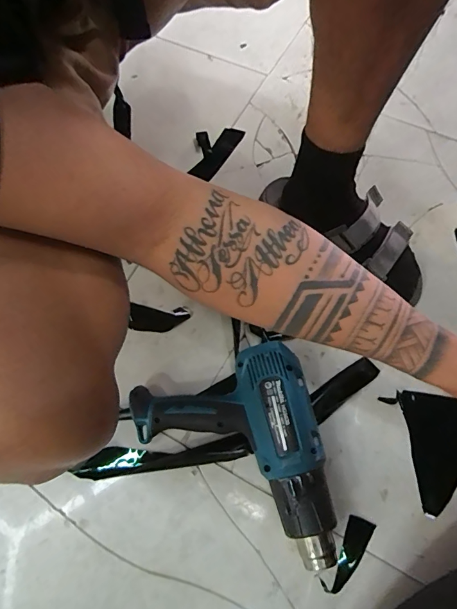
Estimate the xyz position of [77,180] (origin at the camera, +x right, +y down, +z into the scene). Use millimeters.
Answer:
(-78, -63, 204)

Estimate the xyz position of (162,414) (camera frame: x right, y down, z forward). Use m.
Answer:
(-0.077, 0.128, 0.433)

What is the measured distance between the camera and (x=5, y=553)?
0.406 metres

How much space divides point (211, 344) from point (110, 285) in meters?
0.264

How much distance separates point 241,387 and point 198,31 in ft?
2.157

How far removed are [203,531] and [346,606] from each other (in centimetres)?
16.7

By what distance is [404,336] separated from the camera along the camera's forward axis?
24.7 centimetres

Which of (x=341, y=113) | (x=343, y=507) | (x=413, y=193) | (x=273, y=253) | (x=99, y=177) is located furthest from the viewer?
(x=413, y=193)

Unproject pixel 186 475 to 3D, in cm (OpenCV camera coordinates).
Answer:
(-5.0, 20.3, 43.5)

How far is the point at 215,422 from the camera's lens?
429mm

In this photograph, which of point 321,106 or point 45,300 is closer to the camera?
point 45,300

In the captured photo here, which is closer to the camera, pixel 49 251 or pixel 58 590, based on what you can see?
pixel 49 251

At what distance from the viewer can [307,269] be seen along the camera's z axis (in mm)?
253

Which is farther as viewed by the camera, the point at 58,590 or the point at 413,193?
the point at 413,193

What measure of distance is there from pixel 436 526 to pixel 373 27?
47.9 centimetres

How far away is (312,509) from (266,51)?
76.5cm

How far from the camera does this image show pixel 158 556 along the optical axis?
39.9 cm

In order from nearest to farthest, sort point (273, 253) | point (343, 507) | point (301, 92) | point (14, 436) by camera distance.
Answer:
point (14, 436) < point (273, 253) < point (343, 507) < point (301, 92)

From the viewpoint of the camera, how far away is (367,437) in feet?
1.485

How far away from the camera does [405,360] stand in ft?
0.804

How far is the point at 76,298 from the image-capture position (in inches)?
9.05

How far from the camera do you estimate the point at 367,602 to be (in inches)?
15.15

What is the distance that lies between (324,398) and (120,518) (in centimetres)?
27.8
